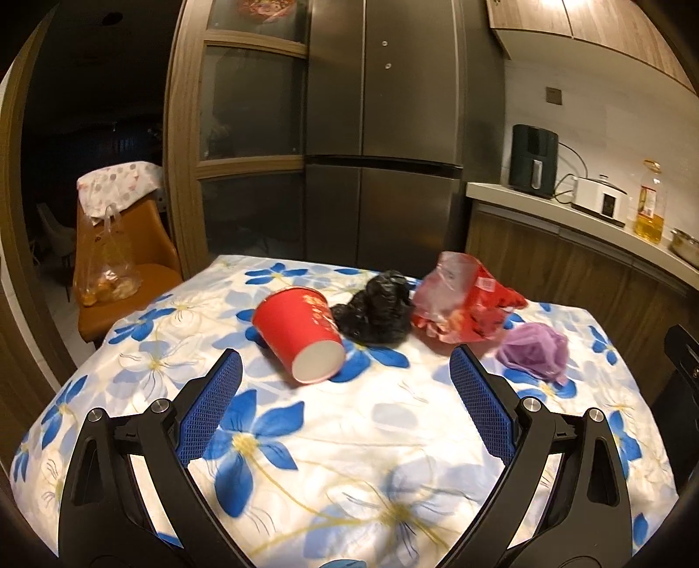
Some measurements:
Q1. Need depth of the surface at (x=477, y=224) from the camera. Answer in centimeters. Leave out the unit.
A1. 81.6

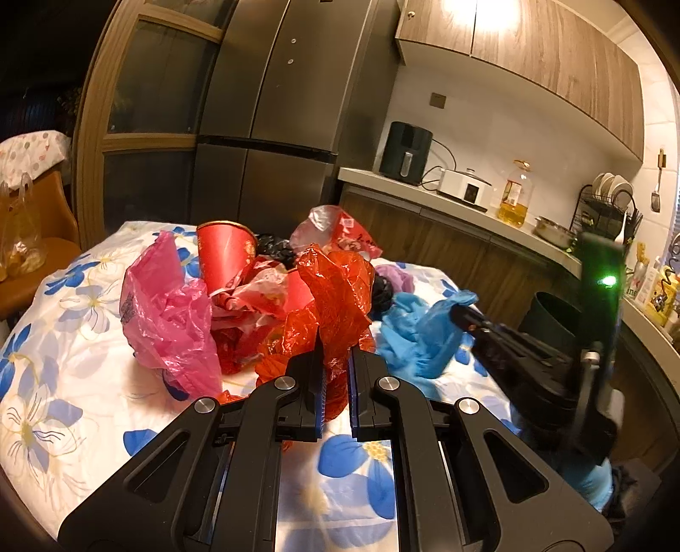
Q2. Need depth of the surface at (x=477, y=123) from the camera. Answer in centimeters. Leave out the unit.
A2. 114.2

